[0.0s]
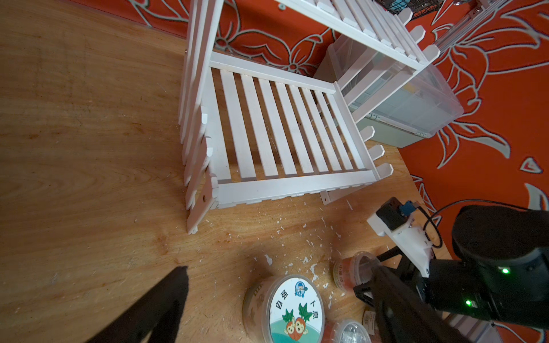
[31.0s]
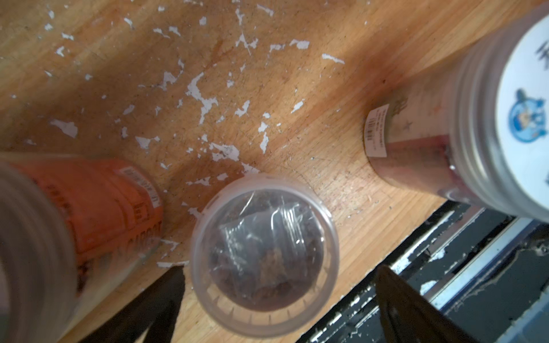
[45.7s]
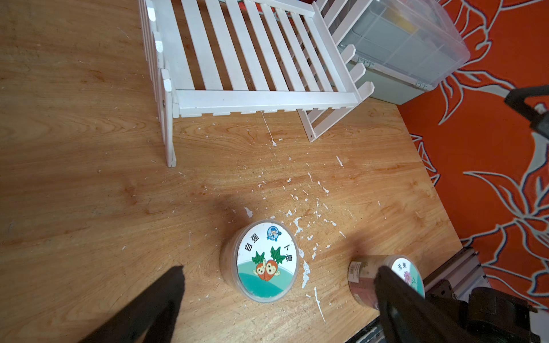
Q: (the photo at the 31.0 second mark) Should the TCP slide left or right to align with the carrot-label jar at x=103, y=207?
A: Left.
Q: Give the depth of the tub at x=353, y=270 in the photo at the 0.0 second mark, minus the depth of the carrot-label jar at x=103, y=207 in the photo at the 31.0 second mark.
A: 25.7 centimetres.
